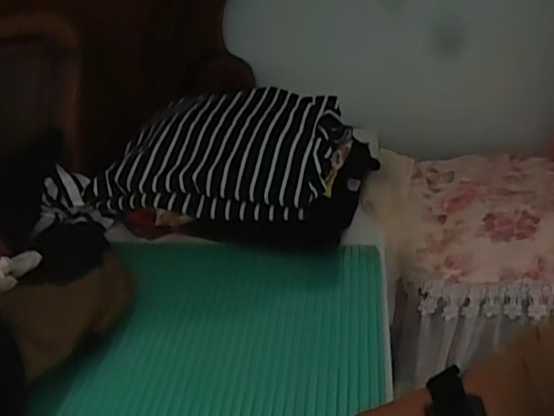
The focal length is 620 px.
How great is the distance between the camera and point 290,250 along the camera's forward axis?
2.686 feet

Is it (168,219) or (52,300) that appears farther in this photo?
(168,219)

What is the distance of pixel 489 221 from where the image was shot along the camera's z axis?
86.0cm

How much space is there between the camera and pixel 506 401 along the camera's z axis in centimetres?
38.9

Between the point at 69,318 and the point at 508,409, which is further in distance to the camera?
the point at 69,318

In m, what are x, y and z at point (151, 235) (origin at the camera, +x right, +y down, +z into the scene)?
(-0.178, 0.039, 0.873)

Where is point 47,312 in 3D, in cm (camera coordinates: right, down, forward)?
(-24.0, 10.9, 64.7)

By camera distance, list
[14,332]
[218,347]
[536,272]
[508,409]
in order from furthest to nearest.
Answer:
[536,272], [218,347], [14,332], [508,409]

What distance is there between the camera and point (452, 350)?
86.6 cm

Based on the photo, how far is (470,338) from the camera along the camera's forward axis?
0.865 metres

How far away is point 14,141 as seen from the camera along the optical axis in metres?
0.895

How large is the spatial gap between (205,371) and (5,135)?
1.552 ft

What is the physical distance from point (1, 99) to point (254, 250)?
1.422 feet

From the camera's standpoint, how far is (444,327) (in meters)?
0.846

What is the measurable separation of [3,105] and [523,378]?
791 mm

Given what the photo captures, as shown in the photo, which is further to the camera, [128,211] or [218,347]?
[128,211]

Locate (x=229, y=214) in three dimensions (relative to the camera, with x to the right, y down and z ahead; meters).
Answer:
(-0.064, 0.009, 0.822)

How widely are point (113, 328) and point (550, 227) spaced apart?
0.590 meters

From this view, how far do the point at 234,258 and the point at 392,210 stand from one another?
9.65 inches

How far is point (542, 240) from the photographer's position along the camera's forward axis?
2.740ft

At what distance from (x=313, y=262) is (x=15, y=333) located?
0.376 metres

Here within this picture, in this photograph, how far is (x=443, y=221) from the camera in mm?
890

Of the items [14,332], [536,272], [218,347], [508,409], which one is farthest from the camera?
[536,272]
